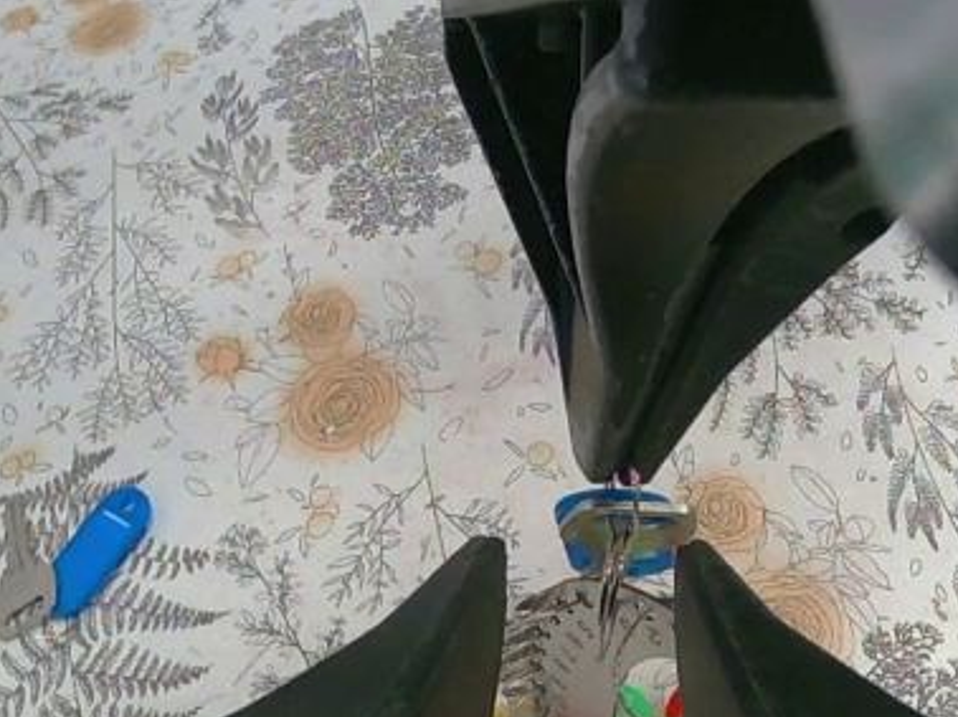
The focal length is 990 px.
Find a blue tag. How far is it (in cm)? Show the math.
Pixel: (110, 530)
Edges: (57, 599), (142, 492)
Size in pixels = √((142 − 57)² + (599 − 492)²) = 137 px
Physical size ≈ 4.3 cm
Depth = focal length × physical size ÷ size in pixels = 990 × 4.3 ÷ 137 = 31.1 cm
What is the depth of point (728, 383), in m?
0.338
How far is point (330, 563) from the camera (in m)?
0.320
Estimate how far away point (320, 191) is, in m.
0.410
